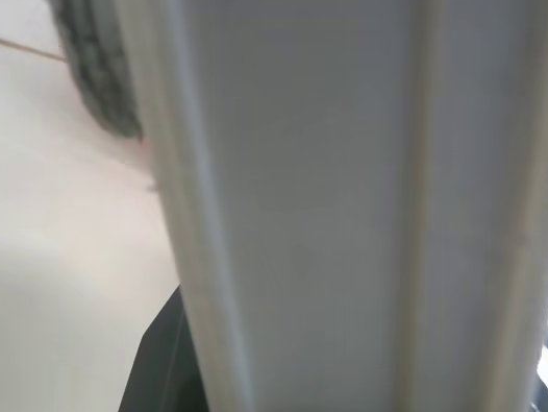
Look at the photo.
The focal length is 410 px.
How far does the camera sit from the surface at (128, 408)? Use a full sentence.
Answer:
By my estimate, the surface at (128, 408) is 5.6 cm from the camera.
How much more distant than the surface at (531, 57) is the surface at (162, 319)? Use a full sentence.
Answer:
The distance from the camera to the surface at (162, 319) minus the distance to the surface at (531, 57) comes out to 2.2 cm.
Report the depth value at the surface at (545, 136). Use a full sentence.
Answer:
The surface at (545, 136) lies at roughly 4.7 cm from the camera.
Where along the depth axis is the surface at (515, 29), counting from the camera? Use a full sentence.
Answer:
The camera sees the surface at (515, 29) at a depth of 4.4 cm.
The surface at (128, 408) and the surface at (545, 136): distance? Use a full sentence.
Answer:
The Euclidean distance from the surface at (128, 408) to the surface at (545, 136) measures 6.4 cm.
